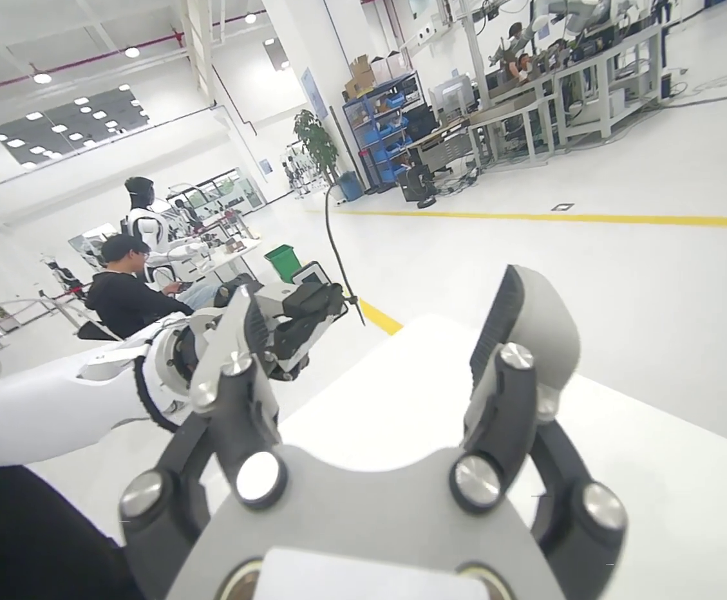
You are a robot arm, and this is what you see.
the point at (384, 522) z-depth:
5.5 centimetres
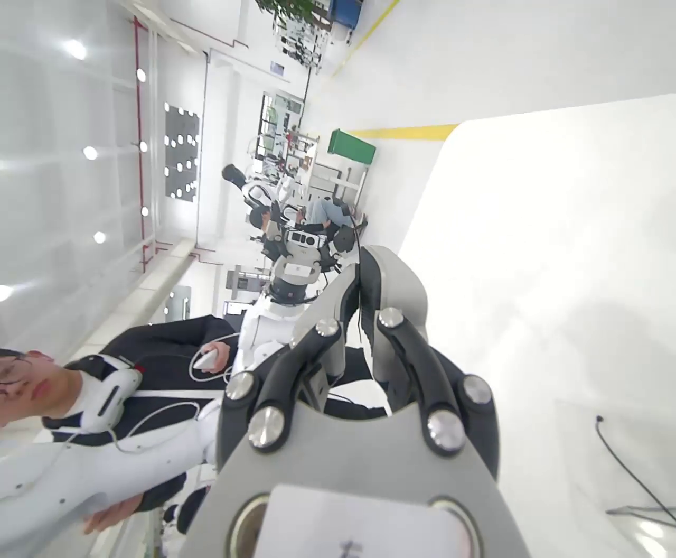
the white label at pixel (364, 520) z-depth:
4.4 centimetres
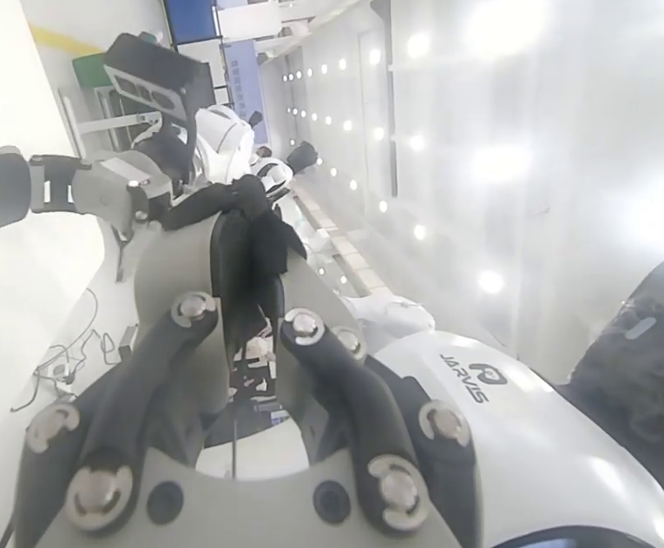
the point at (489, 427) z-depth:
41.2 centimetres
